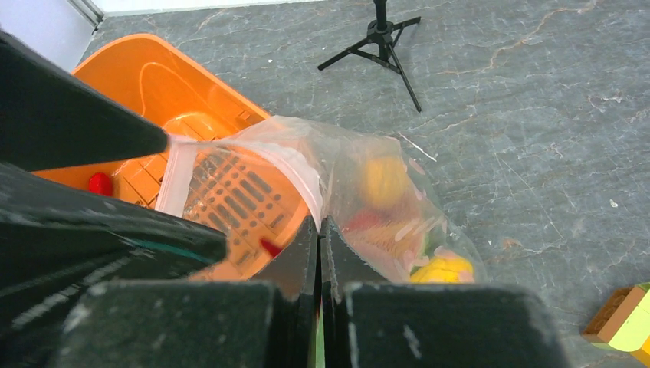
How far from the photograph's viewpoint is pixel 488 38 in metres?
0.506

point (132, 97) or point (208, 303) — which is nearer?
point (208, 303)

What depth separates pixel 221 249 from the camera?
0.415ft

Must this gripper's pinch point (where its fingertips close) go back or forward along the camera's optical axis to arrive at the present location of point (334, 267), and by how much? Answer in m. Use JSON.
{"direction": "back", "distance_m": 0.062}

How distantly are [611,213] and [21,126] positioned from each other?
0.515m

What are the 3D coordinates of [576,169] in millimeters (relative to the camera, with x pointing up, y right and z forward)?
(20, 307, 399)

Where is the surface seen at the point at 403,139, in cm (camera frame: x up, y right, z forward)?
(6.5, 11.3, 46.7)

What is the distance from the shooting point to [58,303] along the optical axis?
0.089 meters

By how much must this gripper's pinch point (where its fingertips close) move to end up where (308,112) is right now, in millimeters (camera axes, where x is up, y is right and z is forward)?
(132, -22, 374)

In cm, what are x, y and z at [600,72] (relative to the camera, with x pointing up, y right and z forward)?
(15.3, 37.6, 44.5)

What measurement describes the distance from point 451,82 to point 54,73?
475 mm

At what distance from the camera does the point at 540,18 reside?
502mm

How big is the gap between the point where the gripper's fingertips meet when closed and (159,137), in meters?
0.104

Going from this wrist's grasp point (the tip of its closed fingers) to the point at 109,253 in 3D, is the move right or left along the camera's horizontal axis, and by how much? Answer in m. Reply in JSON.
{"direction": "left", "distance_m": 0.061}

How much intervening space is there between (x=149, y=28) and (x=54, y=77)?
0.694 meters

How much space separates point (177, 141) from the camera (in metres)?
0.189

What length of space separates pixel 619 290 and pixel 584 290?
0.028m

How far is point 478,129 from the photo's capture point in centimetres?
44.8

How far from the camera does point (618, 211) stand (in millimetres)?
371

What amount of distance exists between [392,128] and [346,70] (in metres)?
0.137

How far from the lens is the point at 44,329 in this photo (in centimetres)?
8.7

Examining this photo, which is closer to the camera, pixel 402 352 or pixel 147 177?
pixel 402 352

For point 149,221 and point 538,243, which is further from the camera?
point 538,243

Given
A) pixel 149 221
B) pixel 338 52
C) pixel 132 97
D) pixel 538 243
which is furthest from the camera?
pixel 338 52

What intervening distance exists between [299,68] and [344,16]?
13.5cm

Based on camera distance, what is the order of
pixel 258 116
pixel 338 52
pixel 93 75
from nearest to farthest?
pixel 258 116, pixel 93 75, pixel 338 52

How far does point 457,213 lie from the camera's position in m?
0.408
